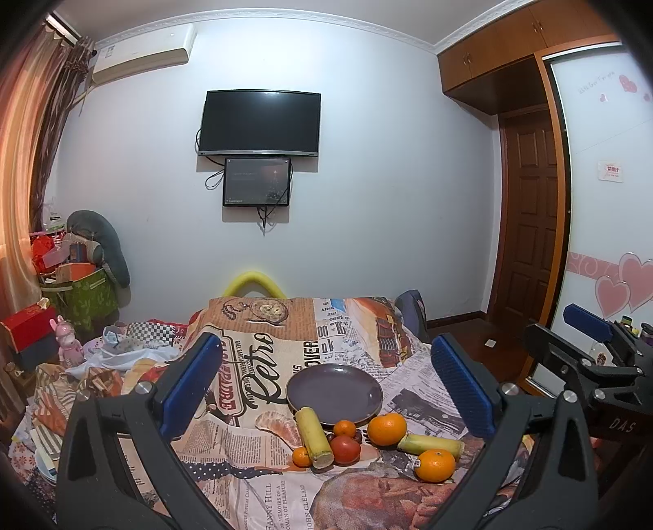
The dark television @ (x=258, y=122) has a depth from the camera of four feet.
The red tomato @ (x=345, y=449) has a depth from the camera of one foot.
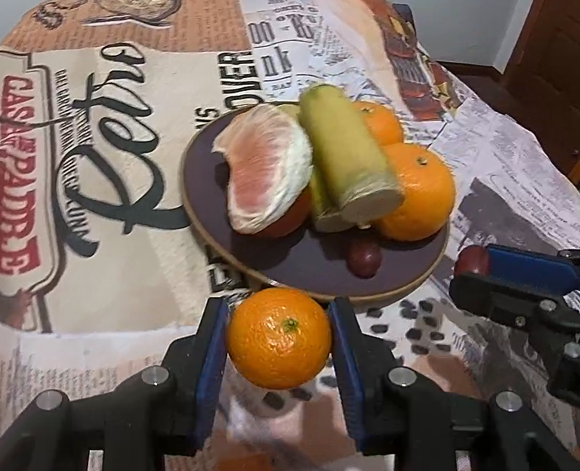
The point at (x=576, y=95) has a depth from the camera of five feet.
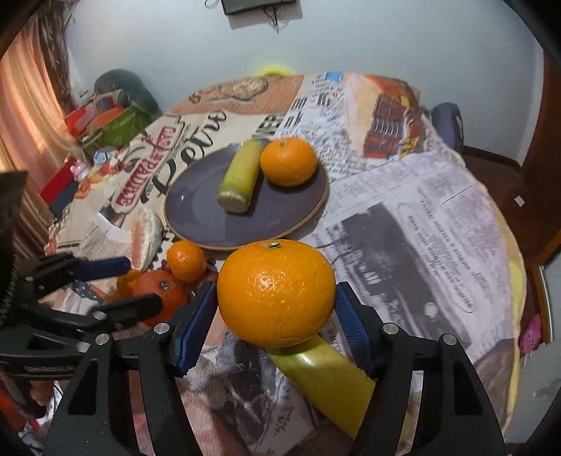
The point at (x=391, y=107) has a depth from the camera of one foot.
